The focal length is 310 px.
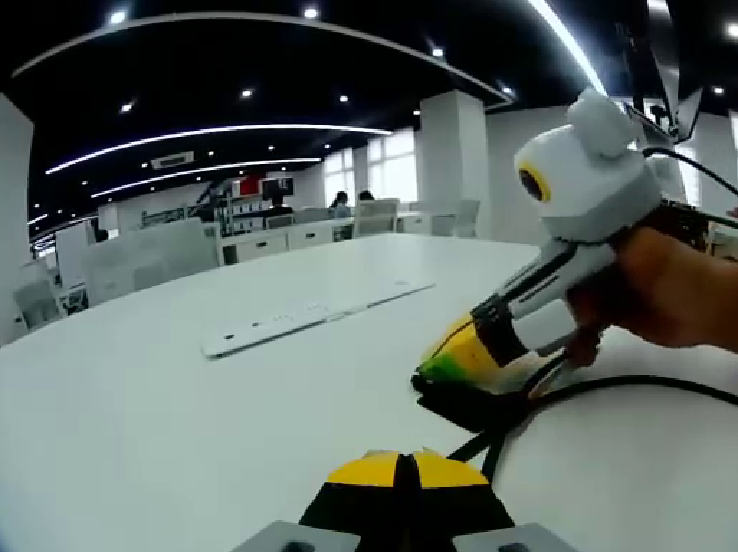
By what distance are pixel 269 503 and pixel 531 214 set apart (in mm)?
5213

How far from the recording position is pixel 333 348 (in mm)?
247

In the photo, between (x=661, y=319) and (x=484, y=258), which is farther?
(x=484, y=258)

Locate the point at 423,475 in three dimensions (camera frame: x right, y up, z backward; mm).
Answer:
(16, -63, -80)

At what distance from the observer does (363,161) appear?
612.5cm

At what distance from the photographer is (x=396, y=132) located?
5.74m

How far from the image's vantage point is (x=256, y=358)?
0.24 metres

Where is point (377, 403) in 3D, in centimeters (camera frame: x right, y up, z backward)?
(0.4, -7.5, -16.9)

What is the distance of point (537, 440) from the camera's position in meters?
0.12

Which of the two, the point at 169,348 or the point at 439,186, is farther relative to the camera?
the point at 439,186

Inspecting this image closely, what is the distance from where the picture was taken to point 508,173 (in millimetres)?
4614

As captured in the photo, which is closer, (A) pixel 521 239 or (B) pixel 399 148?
(A) pixel 521 239

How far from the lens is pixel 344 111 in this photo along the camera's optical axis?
4799mm

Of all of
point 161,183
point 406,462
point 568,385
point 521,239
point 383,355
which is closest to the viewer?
point 406,462

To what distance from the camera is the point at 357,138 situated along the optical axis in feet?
19.89

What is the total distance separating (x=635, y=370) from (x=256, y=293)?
471mm

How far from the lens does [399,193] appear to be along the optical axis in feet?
19.21

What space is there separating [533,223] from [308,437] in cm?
514.4

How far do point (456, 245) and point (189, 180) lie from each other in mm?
6849

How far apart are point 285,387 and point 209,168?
22.242 ft

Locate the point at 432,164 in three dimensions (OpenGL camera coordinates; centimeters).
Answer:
(91.4, 169.5, -430.0)

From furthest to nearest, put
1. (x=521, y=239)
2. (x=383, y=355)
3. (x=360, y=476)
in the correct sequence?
1. (x=521, y=239)
2. (x=383, y=355)
3. (x=360, y=476)

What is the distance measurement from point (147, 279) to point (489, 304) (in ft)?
3.07
